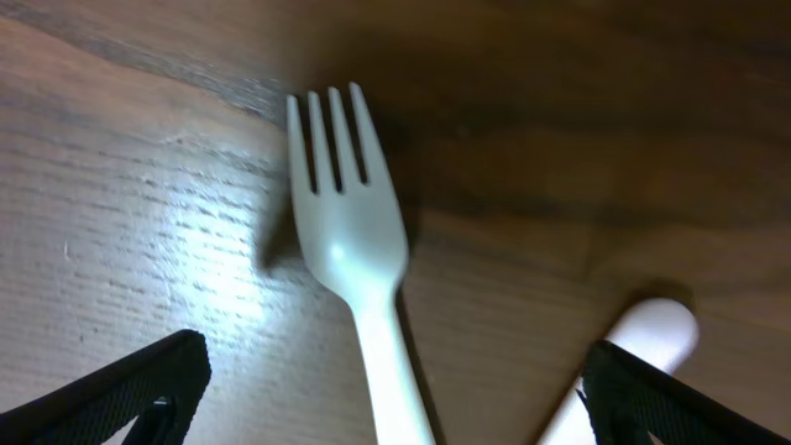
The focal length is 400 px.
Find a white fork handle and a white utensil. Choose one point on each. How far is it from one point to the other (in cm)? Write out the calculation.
White fork handle: at (399, 412), depth ≈ 12.6 cm
White utensil: at (655, 331), depth ≈ 11.8 cm
Gap across the image ≈ 8.1 cm
Depth gap = 12.6 - 11.8 = 0.8 cm
Total distance = sqrt(gap across the image^2 + depth gap^2) = sqrt(8.1^2 + 0.8^2) = 8.1 cm
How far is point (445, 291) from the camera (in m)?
0.118
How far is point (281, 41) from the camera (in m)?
0.094
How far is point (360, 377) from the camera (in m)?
0.130
